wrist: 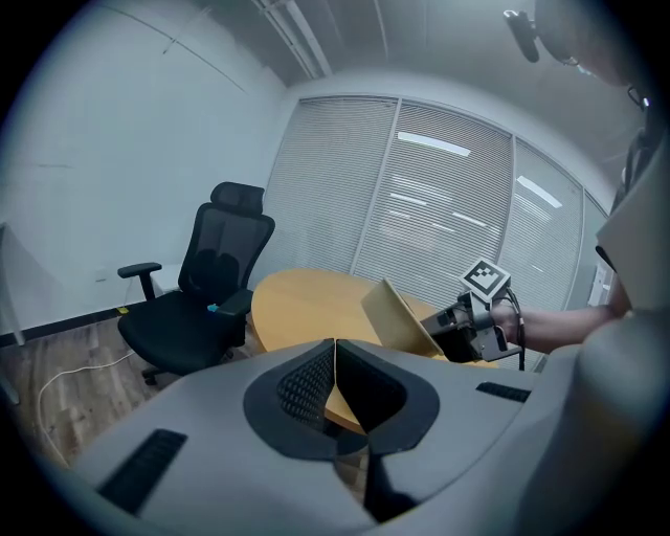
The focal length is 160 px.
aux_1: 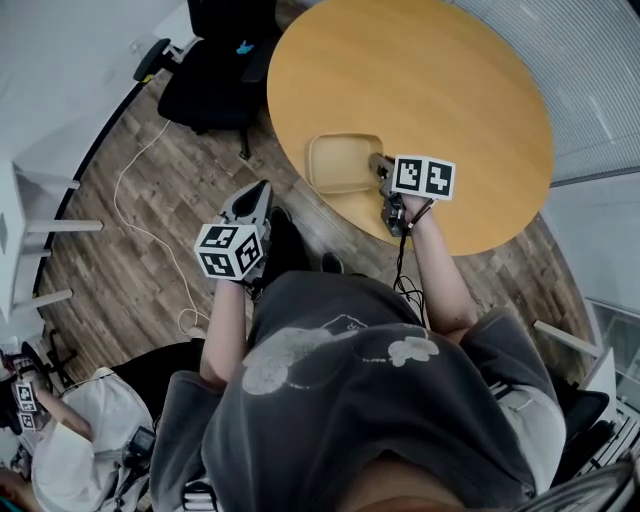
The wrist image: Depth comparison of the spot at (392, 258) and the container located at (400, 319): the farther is the spot at (392, 258).
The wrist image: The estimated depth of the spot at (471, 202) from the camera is 101 centimeters.
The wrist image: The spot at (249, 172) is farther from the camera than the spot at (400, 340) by 119 centimeters.
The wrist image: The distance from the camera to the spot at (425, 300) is 118 centimeters.
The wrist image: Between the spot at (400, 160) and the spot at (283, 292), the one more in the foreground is the spot at (283, 292).
